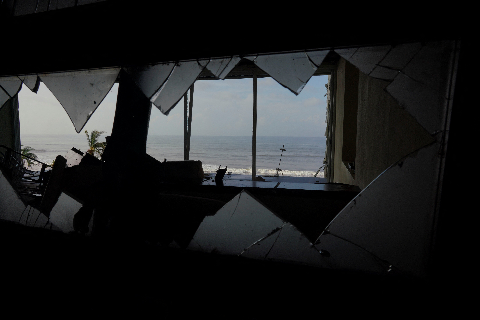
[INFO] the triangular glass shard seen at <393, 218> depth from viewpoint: 79.5 cm.
